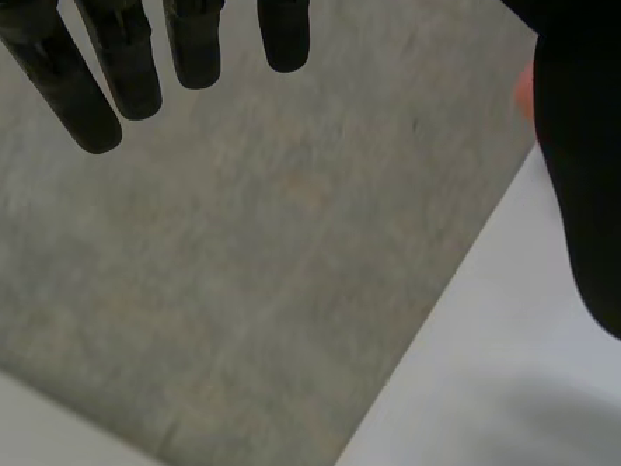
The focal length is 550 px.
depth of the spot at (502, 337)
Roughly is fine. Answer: Along the camera's viewing axis, the spot at (502, 337) is 345 millimeters out.
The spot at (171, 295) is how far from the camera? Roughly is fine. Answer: The estimated depth of the spot at (171, 295) from the camera is 446 millimeters.
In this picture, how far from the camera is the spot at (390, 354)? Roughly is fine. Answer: Seen from the camera, the spot at (390, 354) lies at a depth of 473 millimeters.
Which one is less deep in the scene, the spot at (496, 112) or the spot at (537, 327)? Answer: For the spot at (496, 112) versus the spot at (537, 327), closer to the camera is the spot at (537, 327).
